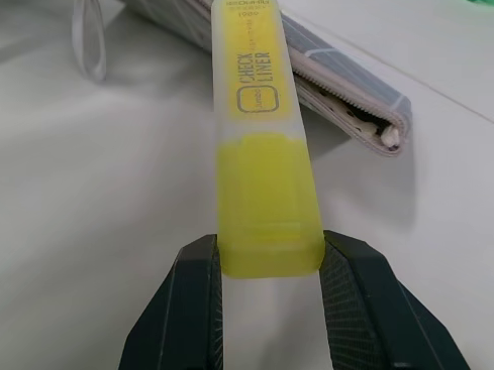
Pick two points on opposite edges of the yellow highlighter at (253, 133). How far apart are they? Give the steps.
Physical span ≈ 2.2 cm
Endpoints: (218, 136), (303, 131)
Span in pixels = √((303 − 218)² + (136 − 131)²) = 85 px
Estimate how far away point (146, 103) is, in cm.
20.8
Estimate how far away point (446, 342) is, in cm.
6.1
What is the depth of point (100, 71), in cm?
20.4
